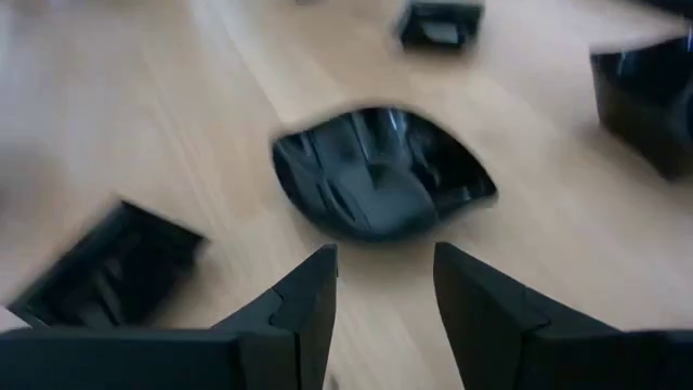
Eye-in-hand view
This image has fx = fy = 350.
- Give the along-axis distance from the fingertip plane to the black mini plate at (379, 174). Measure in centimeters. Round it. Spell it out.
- six centimetres
